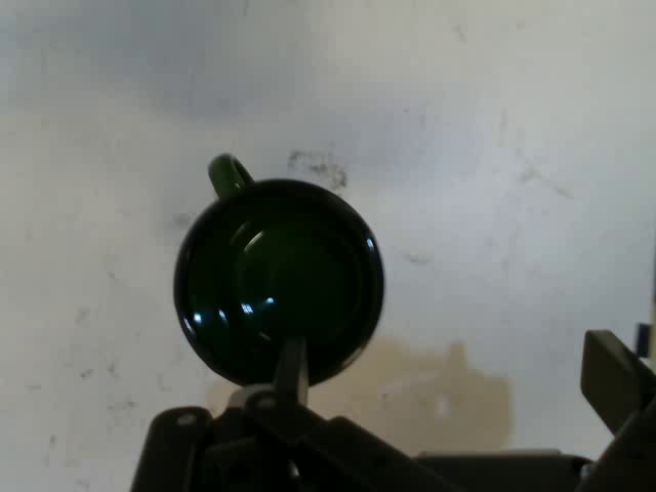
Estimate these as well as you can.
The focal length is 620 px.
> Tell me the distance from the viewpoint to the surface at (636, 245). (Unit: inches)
Around 12.8 inches
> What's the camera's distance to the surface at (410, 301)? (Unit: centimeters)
Around 33.4 centimeters
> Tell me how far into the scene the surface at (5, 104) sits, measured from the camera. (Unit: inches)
Around 14.1 inches
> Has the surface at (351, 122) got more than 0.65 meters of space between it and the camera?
No
